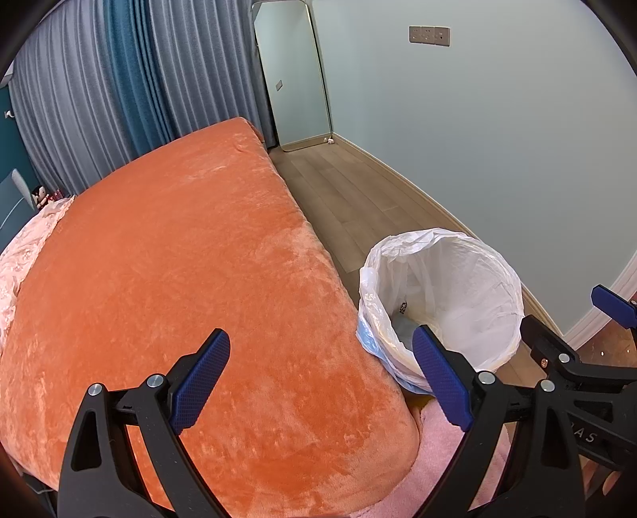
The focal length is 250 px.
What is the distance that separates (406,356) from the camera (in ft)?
0.805

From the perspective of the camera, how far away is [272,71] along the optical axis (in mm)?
1552

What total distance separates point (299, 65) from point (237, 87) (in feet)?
1.834

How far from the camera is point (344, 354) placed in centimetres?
29.2

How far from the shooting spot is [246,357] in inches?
11.77

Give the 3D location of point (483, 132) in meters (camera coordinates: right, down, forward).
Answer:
(0.653, -0.505, 0.715)

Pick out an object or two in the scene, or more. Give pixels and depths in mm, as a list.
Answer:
- orange plush bed (179, 259): 453 mm

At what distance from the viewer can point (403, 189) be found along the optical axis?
136.7 cm

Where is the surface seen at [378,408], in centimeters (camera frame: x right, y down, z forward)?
(6.9, 17.2, 24.0)

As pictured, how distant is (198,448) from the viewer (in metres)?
0.208

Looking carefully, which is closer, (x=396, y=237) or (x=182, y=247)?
(x=396, y=237)

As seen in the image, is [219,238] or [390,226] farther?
[390,226]

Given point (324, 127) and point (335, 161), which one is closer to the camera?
point (335, 161)

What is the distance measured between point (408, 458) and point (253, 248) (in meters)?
0.416

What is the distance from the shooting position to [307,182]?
5.107 feet

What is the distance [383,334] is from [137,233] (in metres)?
0.679

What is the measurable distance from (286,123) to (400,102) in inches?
44.78

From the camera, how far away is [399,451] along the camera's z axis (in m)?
0.202
